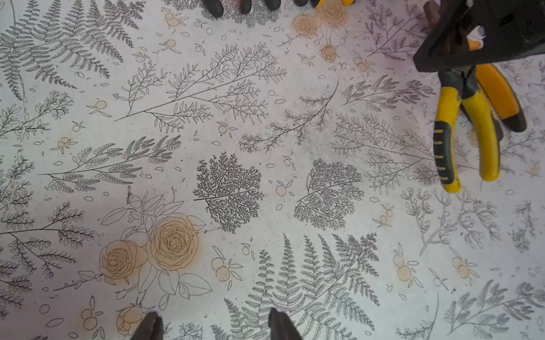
Please compute the straight-line distance between the spot at (104, 179) and the spot at (381, 188). Measure in centimetres. Answer: About 22.8 cm, straight-line.
Which is nearest the camera out of the spot at (225, 28) and the spot at (104, 179)? Answer: The spot at (104, 179), it seems.
For this image, determine the depth of the spot at (381, 188). Measure in centimetres. Answer: Estimated at 26.7 cm.
How much extra depth does the spot at (123, 104) have over the spot at (29, 276) in centimetres? Answer: Roughly 4.9 cm farther from the camera.
How much is the distance from the spot at (29, 276) to the spot at (225, 28) in centimetres? Answer: approx 24.7 cm
Measure the spot at (131, 15) to the spot at (123, 104), straight line. Measure in centimetres. Answer: 8.6 cm
